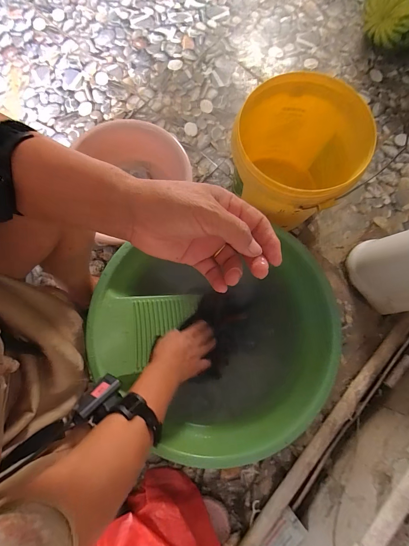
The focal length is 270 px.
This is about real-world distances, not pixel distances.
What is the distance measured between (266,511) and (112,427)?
485 millimetres

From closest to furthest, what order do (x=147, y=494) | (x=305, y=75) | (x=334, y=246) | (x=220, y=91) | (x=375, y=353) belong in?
(x=305, y=75), (x=147, y=494), (x=375, y=353), (x=334, y=246), (x=220, y=91)

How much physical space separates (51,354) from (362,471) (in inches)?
25.59

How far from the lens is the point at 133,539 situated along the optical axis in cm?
56.1

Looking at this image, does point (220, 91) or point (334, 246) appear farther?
point (220, 91)

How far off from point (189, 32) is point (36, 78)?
509 millimetres

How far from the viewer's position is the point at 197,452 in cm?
49.5

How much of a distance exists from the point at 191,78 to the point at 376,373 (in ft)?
3.212

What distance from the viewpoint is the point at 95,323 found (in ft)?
1.734

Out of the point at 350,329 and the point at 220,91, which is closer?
the point at 350,329

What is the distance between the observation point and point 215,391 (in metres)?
0.572

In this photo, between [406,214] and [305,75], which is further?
[406,214]

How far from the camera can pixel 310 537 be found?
54.7 cm

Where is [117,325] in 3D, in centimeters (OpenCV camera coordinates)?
(-17.6, 10.6, 54.9)

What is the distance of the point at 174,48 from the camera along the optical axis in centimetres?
86.9

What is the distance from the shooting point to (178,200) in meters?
0.207

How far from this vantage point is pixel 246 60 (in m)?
0.865

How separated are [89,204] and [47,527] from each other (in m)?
0.247

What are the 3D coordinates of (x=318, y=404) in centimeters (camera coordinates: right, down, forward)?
(21.7, 25.0, 51.5)

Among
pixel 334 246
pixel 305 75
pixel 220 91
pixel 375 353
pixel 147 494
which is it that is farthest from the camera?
pixel 220 91

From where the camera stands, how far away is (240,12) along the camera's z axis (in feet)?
2.973

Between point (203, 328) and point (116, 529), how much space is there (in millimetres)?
450

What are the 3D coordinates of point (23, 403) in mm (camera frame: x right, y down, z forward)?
(-279, 201, 418)
